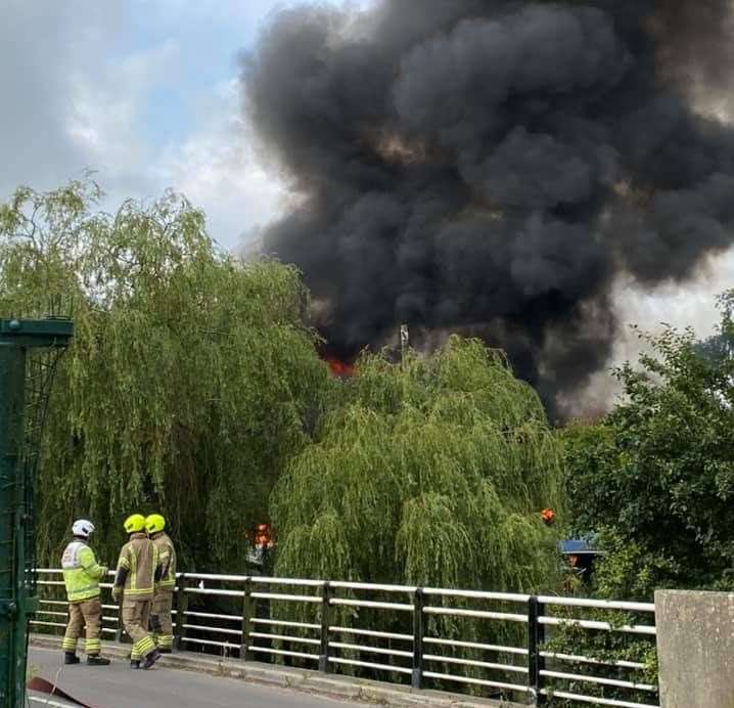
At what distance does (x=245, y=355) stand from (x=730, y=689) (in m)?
13.9

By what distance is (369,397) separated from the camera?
716 inches

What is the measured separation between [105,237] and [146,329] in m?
2.03

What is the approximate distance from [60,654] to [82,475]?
2813 mm

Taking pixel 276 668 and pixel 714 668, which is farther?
pixel 276 668

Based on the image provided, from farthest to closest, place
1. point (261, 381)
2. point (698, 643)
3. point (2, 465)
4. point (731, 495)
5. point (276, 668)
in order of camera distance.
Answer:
point (261, 381), point (276, 668), point (731, 495), point (698, 643), point (2, 465)

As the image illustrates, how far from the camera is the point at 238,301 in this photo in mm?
18516

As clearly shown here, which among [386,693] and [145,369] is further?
[145,369]

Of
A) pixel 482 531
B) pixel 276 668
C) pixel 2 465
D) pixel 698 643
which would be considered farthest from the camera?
pixel 482 531

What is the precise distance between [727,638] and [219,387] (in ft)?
44.3

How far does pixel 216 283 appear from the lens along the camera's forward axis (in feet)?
59.1

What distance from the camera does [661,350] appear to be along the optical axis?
418 inches

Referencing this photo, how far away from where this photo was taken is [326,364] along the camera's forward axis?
19.4 meters

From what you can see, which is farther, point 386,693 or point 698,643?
point 386,693

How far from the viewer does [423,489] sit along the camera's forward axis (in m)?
15.4

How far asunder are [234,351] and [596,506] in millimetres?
8668

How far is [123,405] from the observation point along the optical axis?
16.2 meters

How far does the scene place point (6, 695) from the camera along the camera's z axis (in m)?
4.07

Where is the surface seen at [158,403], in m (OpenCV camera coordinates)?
(-3.07, 0.73, 16.33)

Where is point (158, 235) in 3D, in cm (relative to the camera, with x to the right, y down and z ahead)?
(-337, -191, 1791)

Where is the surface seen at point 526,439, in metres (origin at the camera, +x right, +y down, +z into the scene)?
(2.50, 1.33, 17.25)

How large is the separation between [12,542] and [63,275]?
13797 mm

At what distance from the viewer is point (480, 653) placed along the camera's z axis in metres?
14.4
